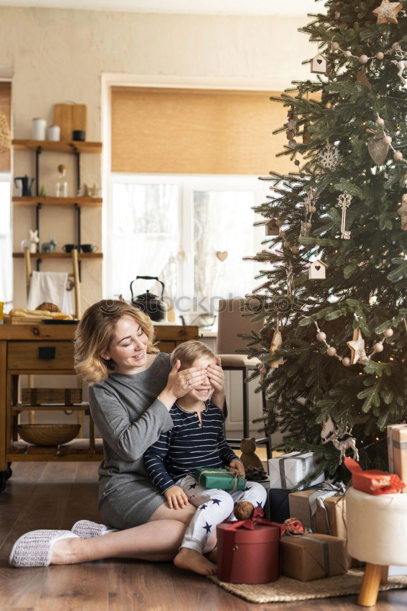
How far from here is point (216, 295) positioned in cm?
518

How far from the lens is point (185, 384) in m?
2.05

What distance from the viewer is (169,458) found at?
2129mm

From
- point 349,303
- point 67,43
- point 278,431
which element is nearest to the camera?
point 349,303

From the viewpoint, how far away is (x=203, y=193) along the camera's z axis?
206 inches

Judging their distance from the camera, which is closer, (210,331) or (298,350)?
(298,350)

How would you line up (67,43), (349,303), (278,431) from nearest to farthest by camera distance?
(349,303)
(278,431)
(67,43)

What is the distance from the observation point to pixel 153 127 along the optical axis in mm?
5121

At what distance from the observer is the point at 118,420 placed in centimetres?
207

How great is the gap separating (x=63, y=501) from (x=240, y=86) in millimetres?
3532

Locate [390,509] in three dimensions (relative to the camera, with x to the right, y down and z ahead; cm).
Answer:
(45, 49, 155)

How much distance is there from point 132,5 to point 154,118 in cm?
82

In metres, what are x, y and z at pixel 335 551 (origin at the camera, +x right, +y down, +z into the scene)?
(0.37, 0.69, 1.83)

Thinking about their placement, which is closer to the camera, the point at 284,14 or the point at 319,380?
the point at 319,380

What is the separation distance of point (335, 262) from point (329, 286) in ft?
0.47

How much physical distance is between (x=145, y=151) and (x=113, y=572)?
12.5 feet

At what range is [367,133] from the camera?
2.07m

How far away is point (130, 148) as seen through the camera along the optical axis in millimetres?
5133

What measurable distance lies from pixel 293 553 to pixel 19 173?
3.83 meters

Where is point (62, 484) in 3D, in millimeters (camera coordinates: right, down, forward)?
(-680, 864, 3145)

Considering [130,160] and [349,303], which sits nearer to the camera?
[349,303]

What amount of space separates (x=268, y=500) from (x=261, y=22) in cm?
395

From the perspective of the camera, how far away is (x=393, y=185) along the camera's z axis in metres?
2.06
